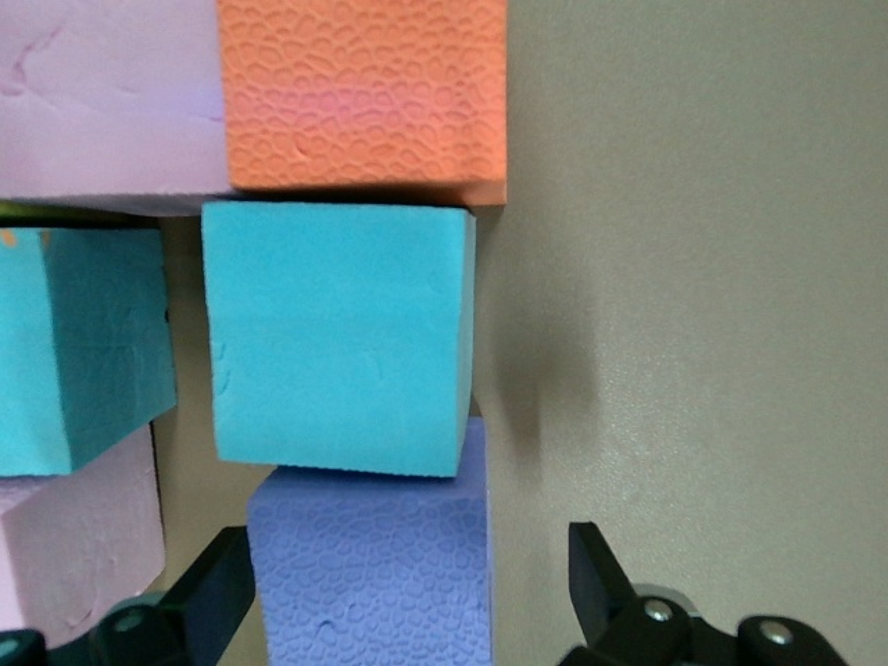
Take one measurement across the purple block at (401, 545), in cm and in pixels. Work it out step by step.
True size ≈ 5.6 cm
Endpoints: (252, 553), (489, 541)
Size in pixels = √((489 - 252)² + (553 - 541)²) = 237 px
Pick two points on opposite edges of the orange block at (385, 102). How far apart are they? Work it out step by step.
True size ≈ 5.8 cm
Endpoints: (225, 102), (505, 102)
Size in pixels = 505 - 225 = 280 px
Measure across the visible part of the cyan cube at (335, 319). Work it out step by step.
True size ≈ 5.9 cm
Endpoints: (332, 468), (339, 204)
Size in pixels = √((339 - 332)² + (468 - 204)²) = 264 px
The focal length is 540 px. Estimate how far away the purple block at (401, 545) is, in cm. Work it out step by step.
Distance from the camera = focal length × true size / size in pixels = 540 × 5.6 / 237 = 12.8 cm
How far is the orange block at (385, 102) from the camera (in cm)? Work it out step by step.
Distance from the camera = focal length × true size / size in pixels = 540 × 5.8 / 280 = 11.2 cm
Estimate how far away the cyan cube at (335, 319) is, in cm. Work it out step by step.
Distance from the camera = focal length × true size / size in pixels = 540 × 5.9 / 264 = 12.1 cm
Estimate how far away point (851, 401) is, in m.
0.17
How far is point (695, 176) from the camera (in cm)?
16.3
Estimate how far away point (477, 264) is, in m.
0.17
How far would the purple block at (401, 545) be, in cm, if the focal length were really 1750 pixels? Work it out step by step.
Distance from the camera = focal length × true size / size in pixels = 1750 × 5.6 / 237 = 41.4 cm
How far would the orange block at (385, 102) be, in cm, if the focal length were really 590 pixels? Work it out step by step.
Distance from the camera = focal length × true size / size in pixels = 590 × 5.8 / 280 = 12.2 cm
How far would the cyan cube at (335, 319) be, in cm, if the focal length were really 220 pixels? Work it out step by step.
Distance from the camera = focal length × true size / size in pixels = 220 × 5.9 / 264 = 4.9 cm
